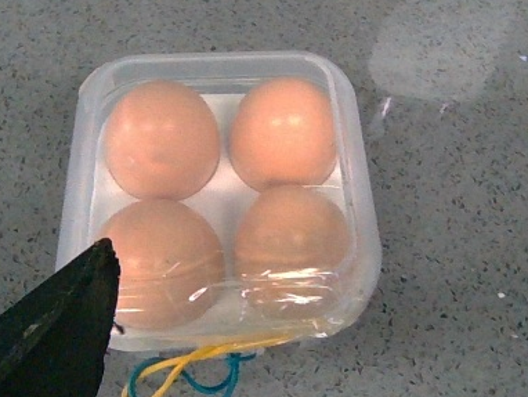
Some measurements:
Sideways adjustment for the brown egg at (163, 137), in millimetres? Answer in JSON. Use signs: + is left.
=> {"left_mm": 51}
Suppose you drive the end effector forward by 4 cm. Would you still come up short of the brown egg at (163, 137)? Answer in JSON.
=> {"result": true}
